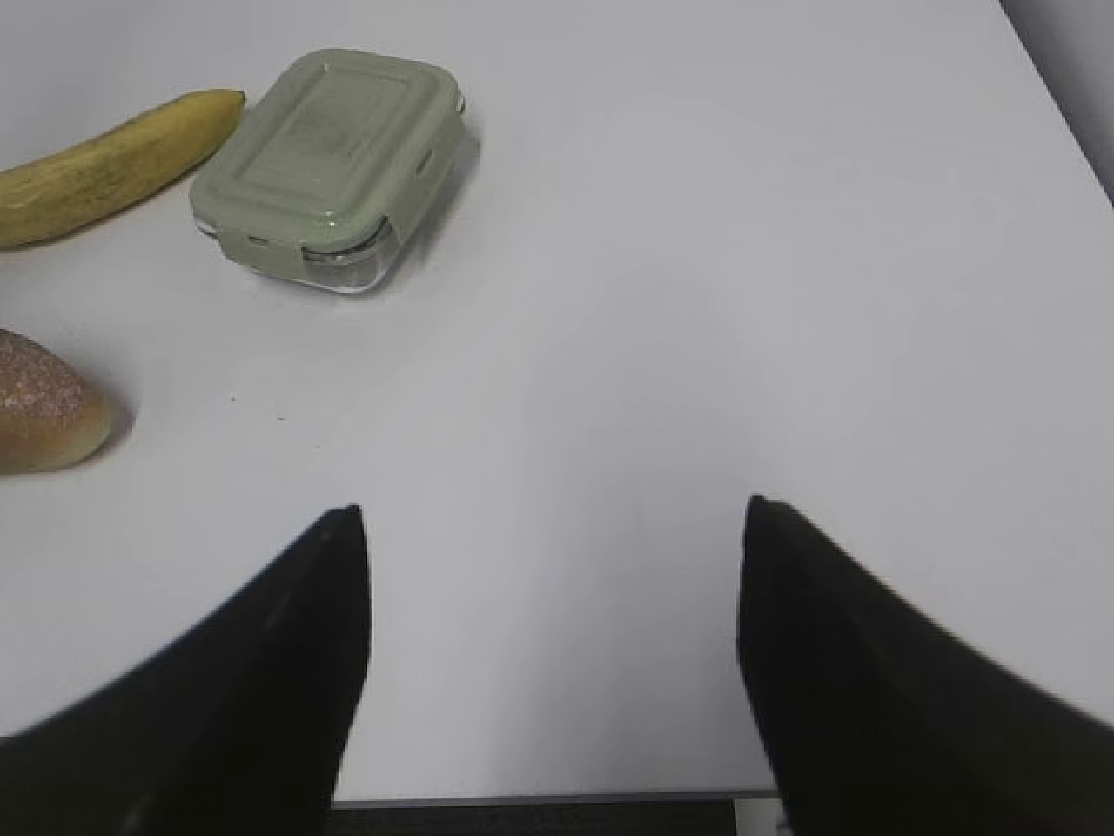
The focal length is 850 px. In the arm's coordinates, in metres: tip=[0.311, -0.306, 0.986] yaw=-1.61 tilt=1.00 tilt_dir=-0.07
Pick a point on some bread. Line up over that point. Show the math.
Bread: pixel (44, 406)
Spot straight below the gripper: (519, 796)
Gap right in the picture ≈ -0.201 m
Gap up in the picture ≈ 0.151 m
Picture right, in the arm's axes = (cos(yaw), sin(yaw)) = (cos(-1.61), sin(-1.61)) = (-0.039, -0.999)
Picture up, in the arm's axes = (-sin(yaw), cos(yaw)) = (0.999, -0.039)
Move = gap right · picture right + gap up · picture up = -0.201 · (-0.039, -0.999) + 0.151 · (0.999, -0.039) = (0.159, 0.195) m
Target = tip + move = (0.311, -0.306) + (0.159, 0.195) = (0.470, -0.111) m
Length of the move = √(0.159² + 0.195²) = 0.252 m
Lined up before moving (within 0.02 m)? 0.252 ≥ 0.02, so no
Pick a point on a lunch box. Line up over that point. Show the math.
Lunch box: pixel (331, 166)
Spot straight below the gripper: (519, 796)
Gap right in the picture ≈ -0.093 m
Gap up in the picture ≈ 0.276 m
Picture right, in the arm's axes = (cos(yaw), sin(yaw)) = (cos(-1.61), sin(-1.61)) = (-0.039, -0.999)
Picture up, in the arm's axes = (-sin(yaw), cos(yaw)) = (0.999, -0.039)
Move = gap right · picture right + gap up · picture up = -0.093 · (-0.039, -0.999) + 0.276 · (0.999, -0.039) = (0.279, 0.082) m
Target = tip + move = (0.311, -0.306) + (0.279, 0.082) = (0.590, -0.224) m
Length of the move = √(0.279² + 0.082²) = 0.291 m
Lined up before moving (within 0.02 m)? 0.291 ≥ 0.02, so no
